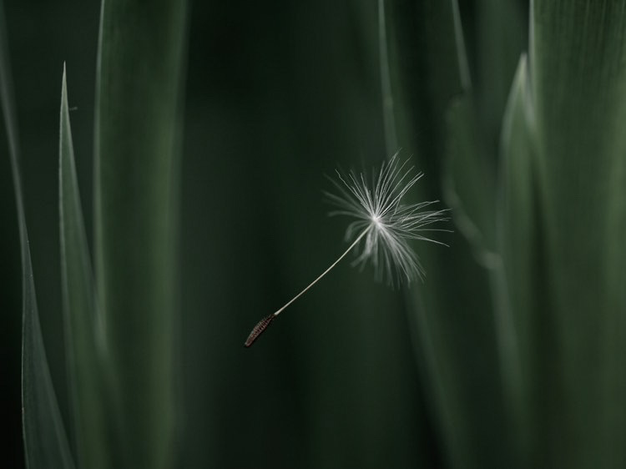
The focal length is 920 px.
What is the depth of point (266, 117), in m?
0.075
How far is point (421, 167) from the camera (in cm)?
7.0
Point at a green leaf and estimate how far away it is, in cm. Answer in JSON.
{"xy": [524, 278], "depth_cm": 7.1}
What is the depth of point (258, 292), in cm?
7.7
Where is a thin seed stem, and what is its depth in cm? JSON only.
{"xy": [325, 271], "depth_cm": 6.1}
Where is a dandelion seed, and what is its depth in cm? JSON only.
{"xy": [378, 225], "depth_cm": 6.7}
